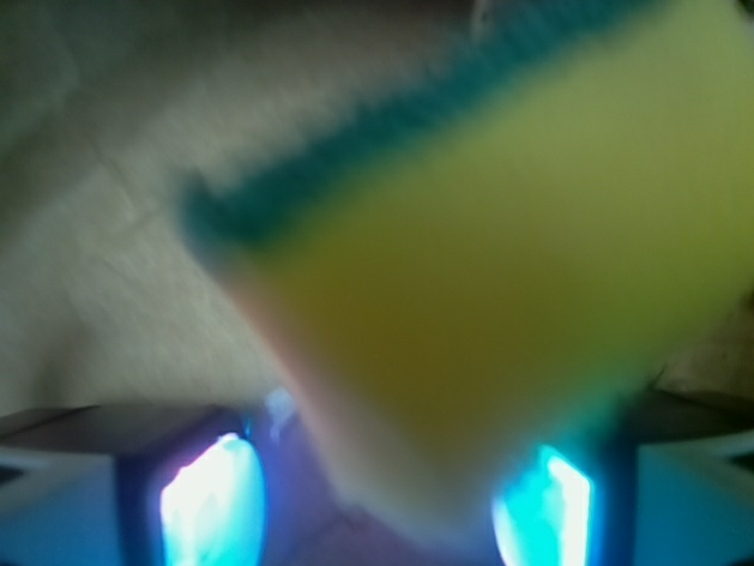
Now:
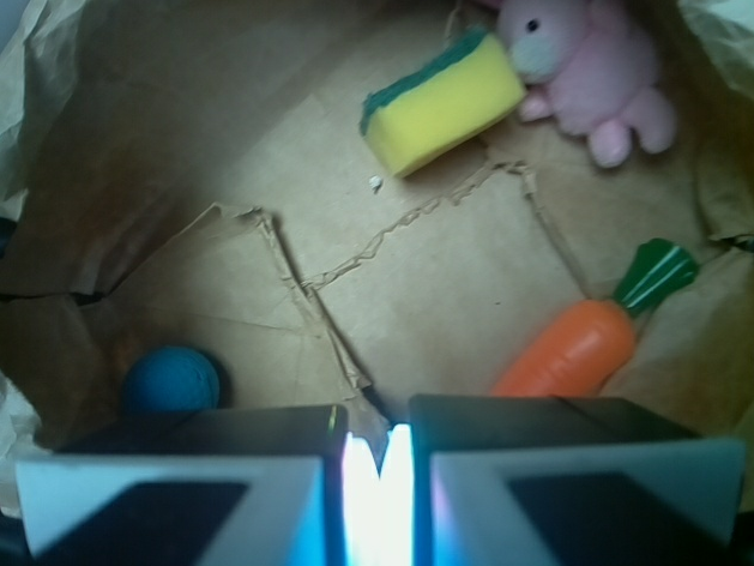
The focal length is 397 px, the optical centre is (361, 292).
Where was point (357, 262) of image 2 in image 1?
out of view
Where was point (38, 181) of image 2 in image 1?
out of view
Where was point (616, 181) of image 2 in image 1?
out of view
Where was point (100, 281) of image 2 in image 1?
out of view
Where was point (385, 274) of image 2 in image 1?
out of view
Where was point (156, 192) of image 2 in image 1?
out of view
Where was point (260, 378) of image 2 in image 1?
out of view
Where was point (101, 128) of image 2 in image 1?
out of view
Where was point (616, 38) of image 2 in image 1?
out of view
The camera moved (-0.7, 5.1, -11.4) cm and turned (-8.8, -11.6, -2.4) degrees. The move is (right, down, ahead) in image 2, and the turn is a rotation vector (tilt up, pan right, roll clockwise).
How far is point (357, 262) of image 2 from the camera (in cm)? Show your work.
Match in image 1: out of view, so can't triangulate
Estimated depth ≈ 18.1 cm
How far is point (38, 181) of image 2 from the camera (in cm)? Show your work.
Match in image 1: out of view, so can't triangulate
Estimated depth ≈ 12.5 cm
